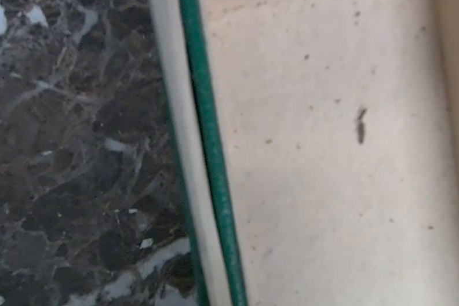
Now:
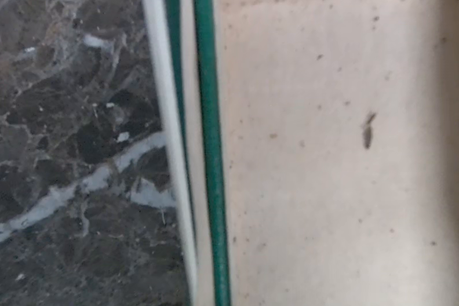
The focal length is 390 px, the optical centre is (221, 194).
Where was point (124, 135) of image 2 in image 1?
[147, 242]
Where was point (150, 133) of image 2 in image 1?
[175, 239]
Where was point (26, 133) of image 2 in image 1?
[44, 239]
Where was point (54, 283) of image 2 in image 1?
out of view
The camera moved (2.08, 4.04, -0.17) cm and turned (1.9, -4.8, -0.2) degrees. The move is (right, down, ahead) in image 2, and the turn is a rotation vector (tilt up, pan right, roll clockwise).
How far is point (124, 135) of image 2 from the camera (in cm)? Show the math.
In image 1: (147, 242)
Lens distortion: small
Corrected for the turn = (147, 242) rotated by (-1.9, 4.8, 0.2) degrees = (180, 254)
Disparity in y = 254 - 135 = 119 px
Pixels from centre = 254 - 194 = 60 px
Depth = (focal length * move down - pixels from centre * move ahead) / disparity = (390 * 4.04 - 60 * (-0.17)) / 119 = (1575.6 - (-10.2)) / 119 = 1585.8 / 119 = 13.3 cm
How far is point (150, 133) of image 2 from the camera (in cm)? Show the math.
In image 1: (175, 239)
Lens distortion: small
Corrected for the turn = (175, 239) rotated by (-1.9, 4.8, 0.2) degrees = (208, 252)
Disparity in y = 252 - 133 = 119 px
Pixels from centre = 252 - 194 = 58 px
Depth = (focal length * move down - pixels from centre * move ahead) / disparity = (390 * 4.04 - 58 * (-0.17)) / 119 = (1575.6 - (-9.86)) / 119 = 1585.46 / 119 = 13.3 cm
